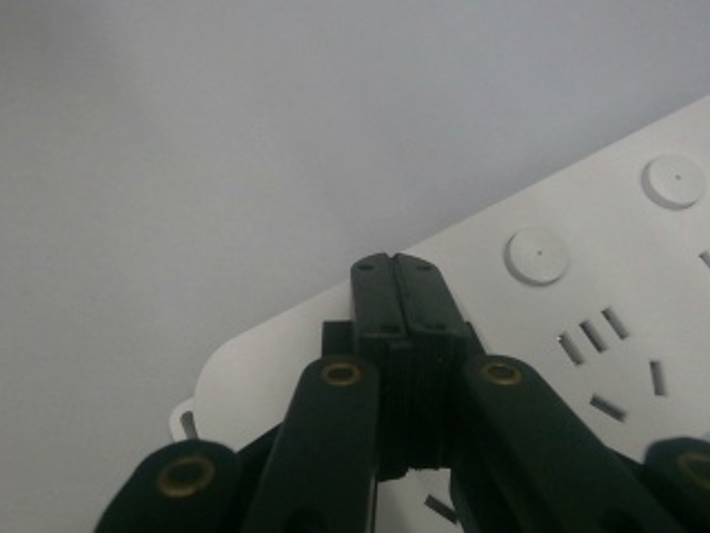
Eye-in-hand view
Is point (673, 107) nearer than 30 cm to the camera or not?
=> yep
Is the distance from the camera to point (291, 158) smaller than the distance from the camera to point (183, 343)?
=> nope
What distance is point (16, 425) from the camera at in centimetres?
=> about 12.8 cm
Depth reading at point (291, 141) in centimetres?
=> about 16.1 cm
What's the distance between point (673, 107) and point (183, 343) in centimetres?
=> about 17.9 cm
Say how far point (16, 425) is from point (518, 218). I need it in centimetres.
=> about 14.5 cm
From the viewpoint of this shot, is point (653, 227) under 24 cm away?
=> yep
